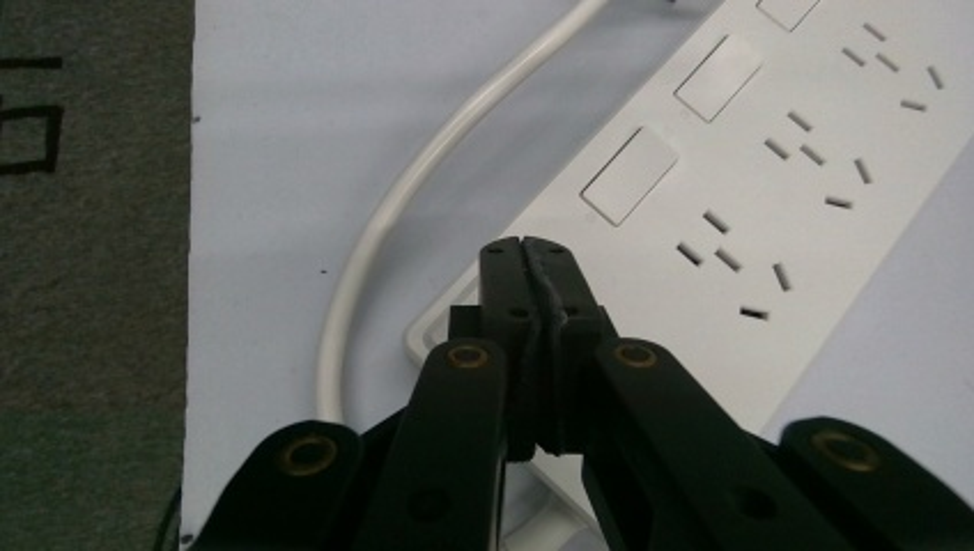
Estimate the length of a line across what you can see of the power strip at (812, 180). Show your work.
True size ≈ 8.3 cm
Opposite edges: (664, 67), (894, 242)
Apparent size = √((894 - 664)² + (242 - 67)²) = 289 px
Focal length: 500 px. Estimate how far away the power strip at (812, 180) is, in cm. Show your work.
Depth = focal length × true size / apparent size = 500 × 8.3 / 289 = 14.4 cm
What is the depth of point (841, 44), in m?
0.154
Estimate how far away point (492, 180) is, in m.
0.164
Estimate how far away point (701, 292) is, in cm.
13.4
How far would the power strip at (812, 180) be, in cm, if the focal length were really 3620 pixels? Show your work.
Depth = focal length × true size / apparent size = 3620 × 8.3 / 289 = 104.0 cm
